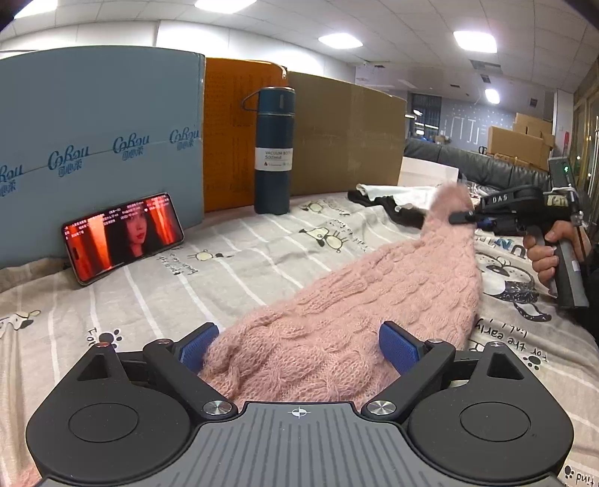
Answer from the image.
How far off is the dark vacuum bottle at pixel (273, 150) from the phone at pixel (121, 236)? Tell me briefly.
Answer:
278 millimetres
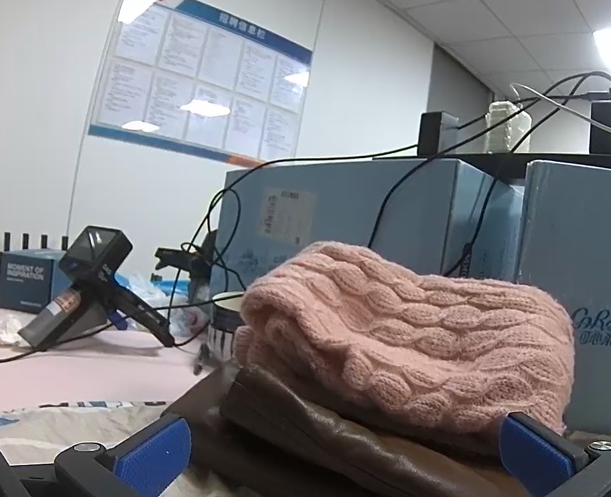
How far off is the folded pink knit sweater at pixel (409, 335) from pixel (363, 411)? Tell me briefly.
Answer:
71 millimetres
